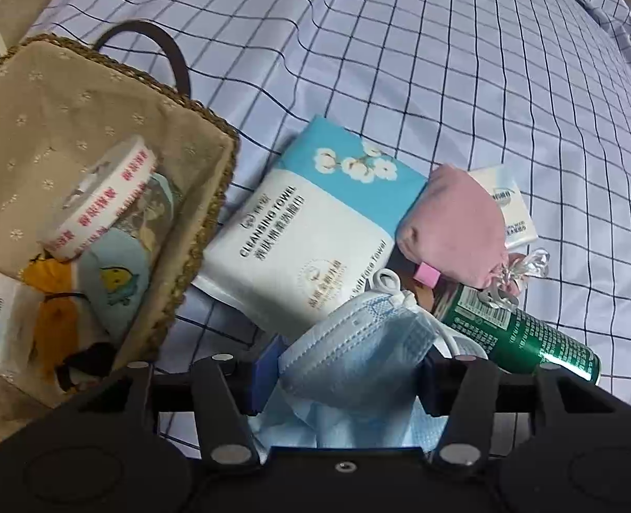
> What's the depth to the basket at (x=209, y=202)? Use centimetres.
Around 20.6 centimetres.
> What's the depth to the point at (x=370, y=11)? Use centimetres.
Around 37.1 centimetres.
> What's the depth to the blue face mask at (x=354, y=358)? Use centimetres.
Around 12.9 centimetres.
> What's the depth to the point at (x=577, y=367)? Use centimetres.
Around 22.3 centimetres.
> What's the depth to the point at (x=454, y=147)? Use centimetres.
Around 32.9 centimetres.
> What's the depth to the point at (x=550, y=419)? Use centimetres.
Around 6.6 centimetres.
